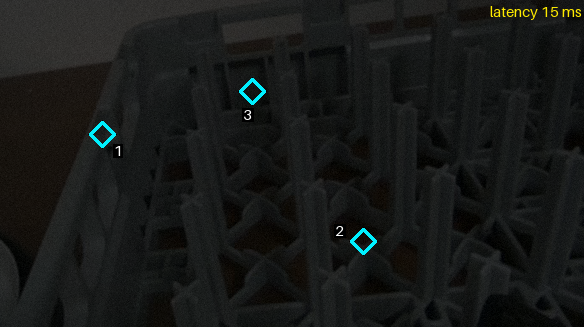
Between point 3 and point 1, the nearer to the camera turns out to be point 1.
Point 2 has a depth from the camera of thirty-four centimetres.
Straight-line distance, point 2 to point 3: sixteen centimetres.
